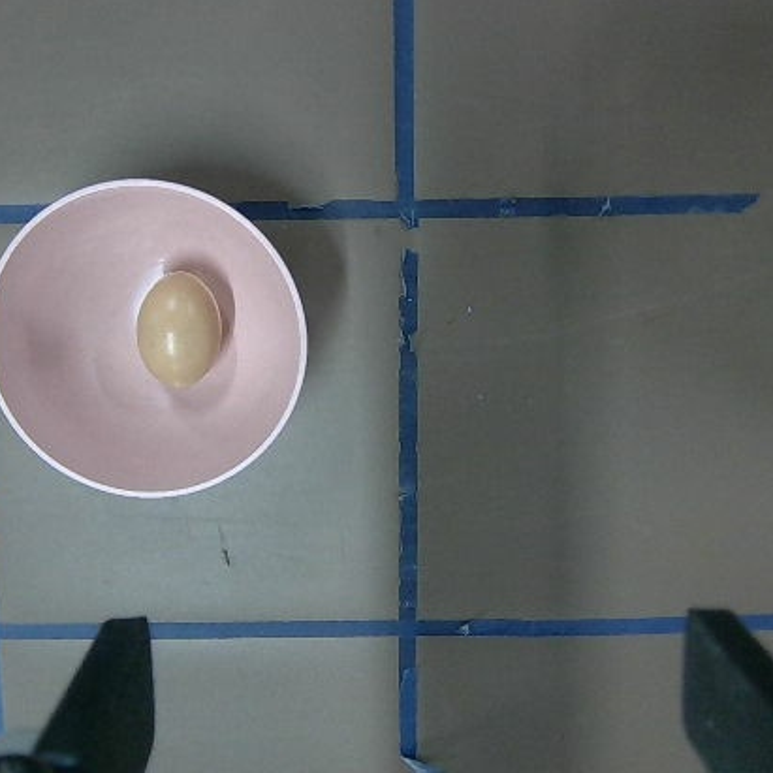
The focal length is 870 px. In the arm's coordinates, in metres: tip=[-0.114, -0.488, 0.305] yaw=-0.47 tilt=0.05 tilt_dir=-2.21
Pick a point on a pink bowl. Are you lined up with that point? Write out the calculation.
Pink bowl: pixel (72, 386)
Spot straight below the gripper: (372, 339)
Error right in the picture ≈ -0.154 m
Error up in the picture ≈ -0.019 m
Picture right, in the arm's axes = (cos(yaw), sin(yaw)) = (cos(-0.47), sin(-0.47)) = (0.892, -0.453)
Picture up, in the arm's axes = (-sin(yaw), cos(yaw)) = (0.453, 0.892)
Move = error right × picture right + error up × picture up = -0.154 × (0.892, -0.453) + (-0.019) × (0.453, 0.892) = (-0.146, 0.053) m
New position = tip + move = (-0.114, -0.488) + (-0.146, 0.053) = (-0.260, -0.435) m
Length of the move = √((-0.146)² + 0.053²) = 0.155 m
Lined up (within 0.02 m)? 0.155 ≥ 0.02, so no
